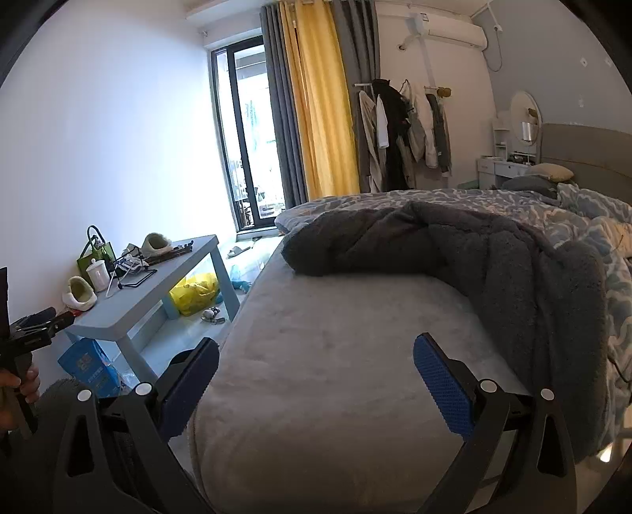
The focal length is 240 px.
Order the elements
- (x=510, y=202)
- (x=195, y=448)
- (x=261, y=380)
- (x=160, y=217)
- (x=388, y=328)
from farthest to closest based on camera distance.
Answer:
1. (x=160, y=217)
2. (x=510, y=202)
3. (x=388, y=328)
4. (x=261, y=380)
5. (x=195, y=448)

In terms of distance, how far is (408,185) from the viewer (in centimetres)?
190.9

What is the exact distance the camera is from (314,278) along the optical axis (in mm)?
566

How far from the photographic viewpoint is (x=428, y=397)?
9.28 inches

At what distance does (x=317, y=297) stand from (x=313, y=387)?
22.7 centimetres

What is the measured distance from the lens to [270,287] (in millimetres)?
552

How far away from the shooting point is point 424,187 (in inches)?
81.42

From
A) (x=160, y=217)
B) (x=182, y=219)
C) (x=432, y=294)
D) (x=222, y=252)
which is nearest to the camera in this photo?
(x=432, y=294)

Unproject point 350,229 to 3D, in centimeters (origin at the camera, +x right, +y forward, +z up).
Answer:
(7.9, 54.7, 8.5)

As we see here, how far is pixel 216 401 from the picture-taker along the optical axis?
273mm

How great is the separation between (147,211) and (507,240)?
1.645m

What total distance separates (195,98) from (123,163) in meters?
1.200

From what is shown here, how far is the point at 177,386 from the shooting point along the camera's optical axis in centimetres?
6.8

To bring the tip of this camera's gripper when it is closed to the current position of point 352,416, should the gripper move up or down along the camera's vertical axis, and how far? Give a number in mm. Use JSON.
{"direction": "down", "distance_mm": 131}

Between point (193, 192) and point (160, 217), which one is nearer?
point (160, 217)

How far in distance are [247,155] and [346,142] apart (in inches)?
42.62

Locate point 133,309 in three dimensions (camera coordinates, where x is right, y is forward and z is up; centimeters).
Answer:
(-51.1, 53.2, -11.9)

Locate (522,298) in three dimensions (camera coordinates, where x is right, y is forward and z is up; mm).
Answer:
(271, 231, -41)

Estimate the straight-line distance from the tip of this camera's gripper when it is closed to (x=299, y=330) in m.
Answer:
0.274

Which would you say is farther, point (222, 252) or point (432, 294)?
point (222, 252)

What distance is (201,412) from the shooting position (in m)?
0.258

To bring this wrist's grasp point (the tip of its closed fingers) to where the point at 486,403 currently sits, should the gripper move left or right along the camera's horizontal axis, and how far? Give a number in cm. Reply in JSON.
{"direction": "right", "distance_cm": 5.3}

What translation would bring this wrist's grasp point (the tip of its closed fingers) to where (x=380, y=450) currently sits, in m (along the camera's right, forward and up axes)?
(0.065, 0.060, -0.150)

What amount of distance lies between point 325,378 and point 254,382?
0.317ft

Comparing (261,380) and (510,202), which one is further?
(510,202)

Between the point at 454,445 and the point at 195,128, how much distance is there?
2.425m

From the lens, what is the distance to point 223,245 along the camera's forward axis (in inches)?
89.83
